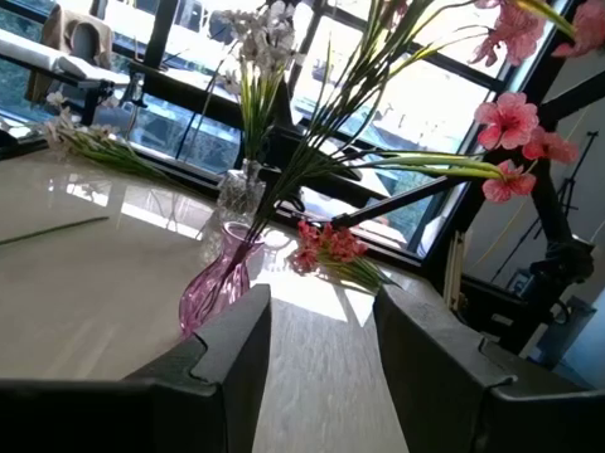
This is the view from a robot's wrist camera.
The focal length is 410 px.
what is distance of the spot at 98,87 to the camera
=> 202.4 cm.
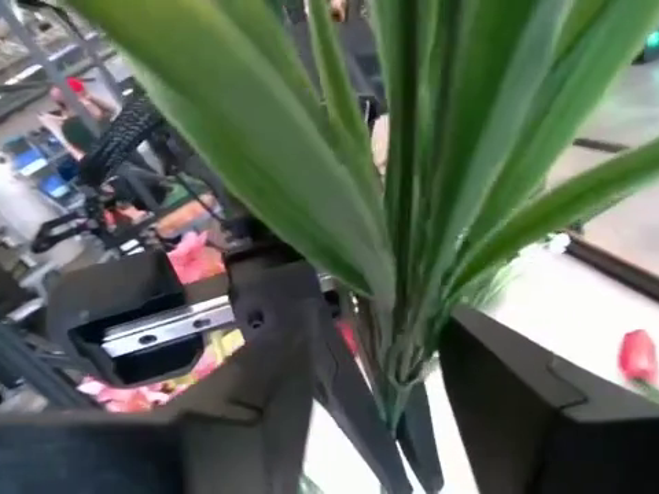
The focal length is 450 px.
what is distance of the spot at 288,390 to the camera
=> 6.8 cm.
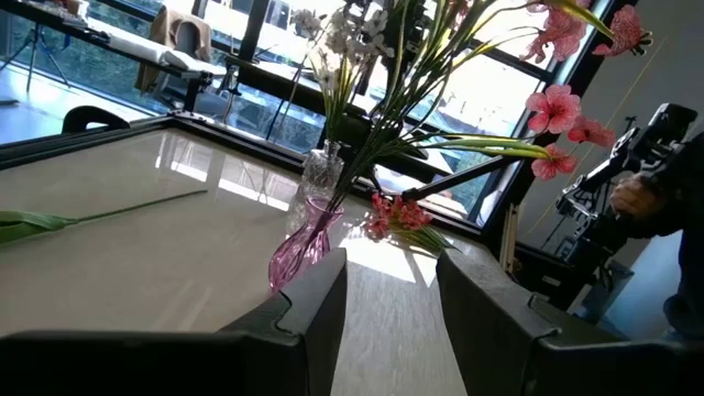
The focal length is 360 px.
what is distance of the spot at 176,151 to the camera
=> 62.9 cm.
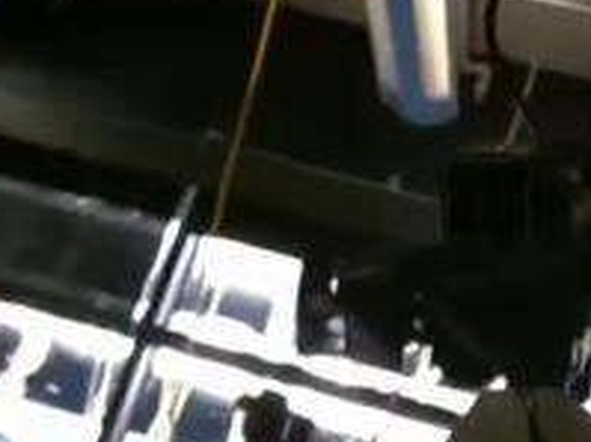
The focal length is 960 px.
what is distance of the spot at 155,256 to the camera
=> 376.4 cm.
